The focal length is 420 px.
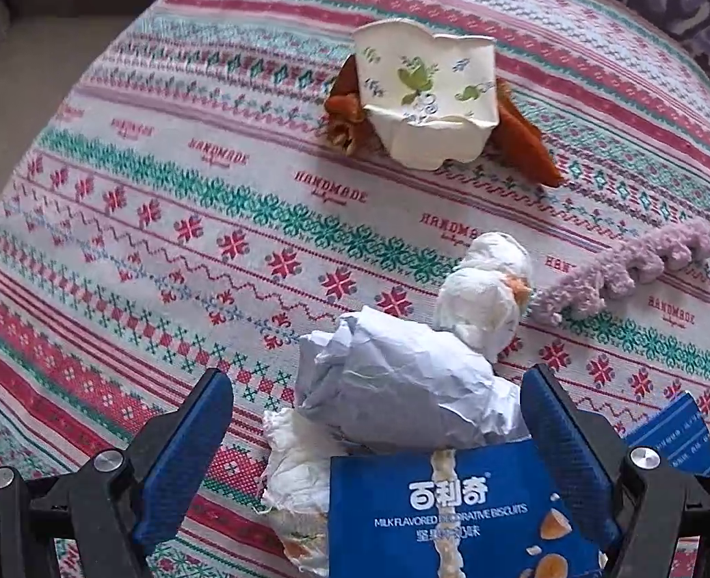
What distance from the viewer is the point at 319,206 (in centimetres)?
21.5

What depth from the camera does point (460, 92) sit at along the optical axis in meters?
0.21

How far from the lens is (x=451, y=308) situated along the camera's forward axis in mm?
160

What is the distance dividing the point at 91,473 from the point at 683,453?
196 mm

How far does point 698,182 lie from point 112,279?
38.7cm

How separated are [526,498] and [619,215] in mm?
178

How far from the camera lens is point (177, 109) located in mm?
235

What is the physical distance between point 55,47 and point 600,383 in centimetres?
108.6

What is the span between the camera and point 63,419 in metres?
0.18

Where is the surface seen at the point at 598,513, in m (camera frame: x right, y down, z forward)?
(0.047, 0.046, 0.065)

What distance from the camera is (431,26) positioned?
254 mm

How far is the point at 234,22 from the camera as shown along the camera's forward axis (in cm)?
26.4

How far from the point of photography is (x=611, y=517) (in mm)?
61

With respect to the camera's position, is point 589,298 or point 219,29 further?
point 219,29

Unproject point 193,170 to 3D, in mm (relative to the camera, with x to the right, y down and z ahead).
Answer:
(-93, -66, 221)

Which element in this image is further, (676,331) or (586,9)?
(586,9)

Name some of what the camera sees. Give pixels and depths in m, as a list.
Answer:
- patterned cloth (126, 248): 0.206 m

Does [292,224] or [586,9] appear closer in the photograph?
[292,224]
